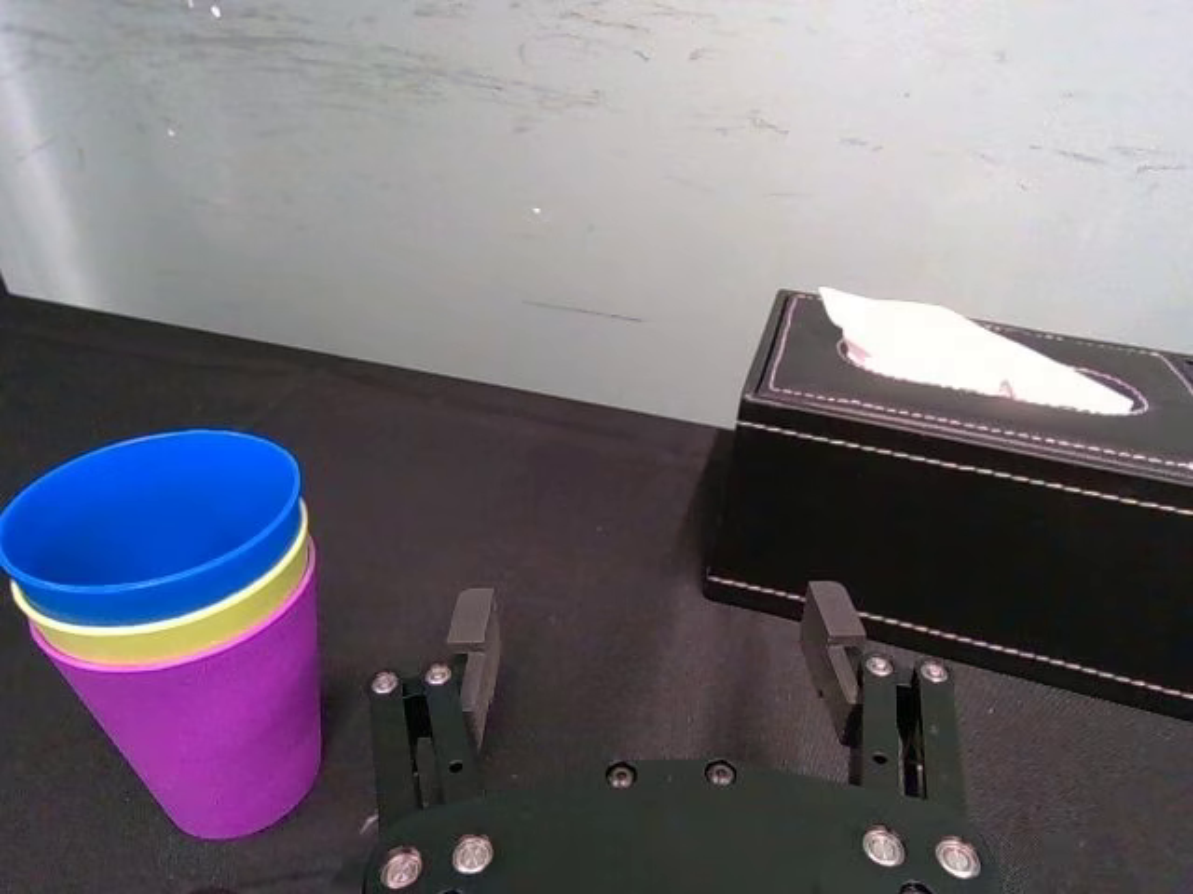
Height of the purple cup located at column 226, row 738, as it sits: 0.081 m.
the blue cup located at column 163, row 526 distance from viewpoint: 0.202 m.
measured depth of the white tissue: 0.283 m.
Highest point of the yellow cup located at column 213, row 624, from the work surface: 0.093 m.
